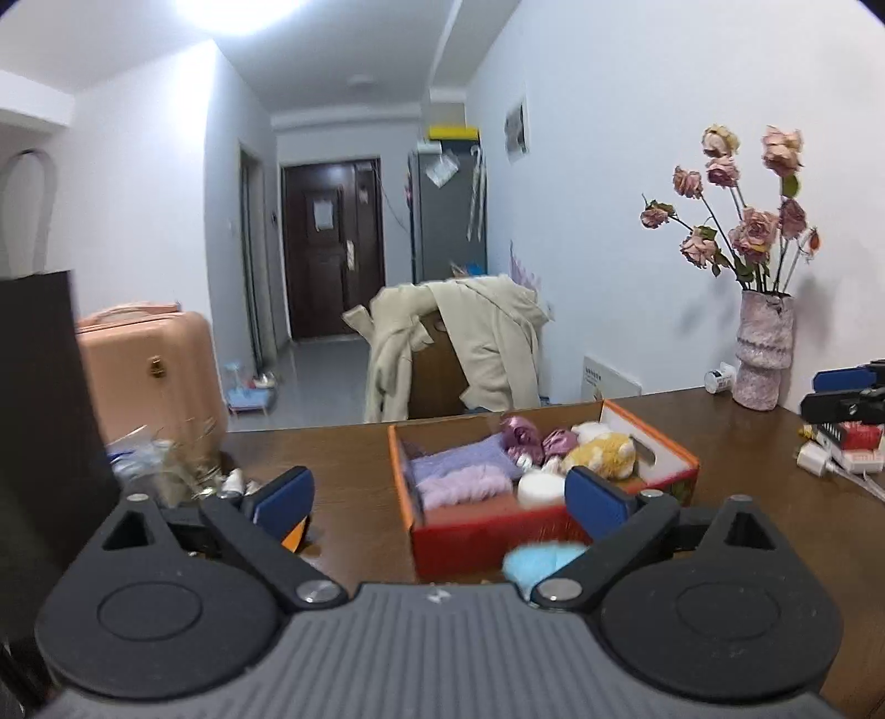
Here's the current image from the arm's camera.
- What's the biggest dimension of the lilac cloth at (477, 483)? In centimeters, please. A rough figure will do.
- 10 cm
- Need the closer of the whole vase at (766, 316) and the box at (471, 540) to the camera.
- the box
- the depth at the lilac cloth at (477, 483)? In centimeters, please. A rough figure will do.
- 45 cm
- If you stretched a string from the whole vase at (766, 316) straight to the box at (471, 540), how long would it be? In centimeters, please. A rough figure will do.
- 71 cm
